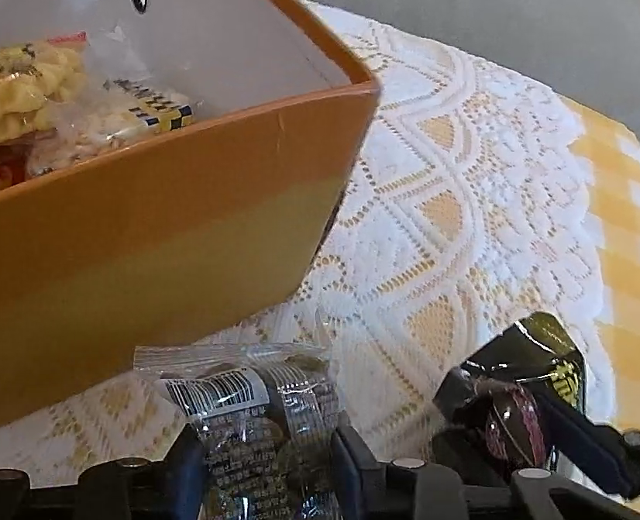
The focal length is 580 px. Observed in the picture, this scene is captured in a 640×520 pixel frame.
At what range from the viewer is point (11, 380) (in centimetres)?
16.2

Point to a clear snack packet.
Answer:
(263,443)

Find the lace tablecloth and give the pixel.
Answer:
(458, 217)

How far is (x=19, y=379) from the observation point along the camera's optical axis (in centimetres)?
16.4

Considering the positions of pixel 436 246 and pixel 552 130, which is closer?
pixel 436 246

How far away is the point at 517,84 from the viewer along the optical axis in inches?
15.78

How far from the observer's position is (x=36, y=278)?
13.3 centimetres

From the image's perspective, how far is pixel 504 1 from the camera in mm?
480

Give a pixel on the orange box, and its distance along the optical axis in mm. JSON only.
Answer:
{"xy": [24, 280], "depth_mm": 130}

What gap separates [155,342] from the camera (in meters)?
0.201

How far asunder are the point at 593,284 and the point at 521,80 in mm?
181

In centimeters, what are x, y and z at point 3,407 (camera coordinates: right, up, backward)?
(-10.8, -4.9, -17.2)

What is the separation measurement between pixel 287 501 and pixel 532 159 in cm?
29.1

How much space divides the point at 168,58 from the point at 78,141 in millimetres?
91

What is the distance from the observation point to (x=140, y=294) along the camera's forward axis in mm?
168

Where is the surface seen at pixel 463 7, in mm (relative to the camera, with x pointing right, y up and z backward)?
(127, 220, -459)

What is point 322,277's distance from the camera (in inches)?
10.22

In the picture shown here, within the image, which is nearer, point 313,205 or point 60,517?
point 60,517

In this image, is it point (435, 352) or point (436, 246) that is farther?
point (436, 246)

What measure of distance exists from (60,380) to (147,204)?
8.4 cm

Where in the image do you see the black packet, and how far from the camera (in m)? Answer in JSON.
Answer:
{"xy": [519, 395], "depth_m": 0.192}
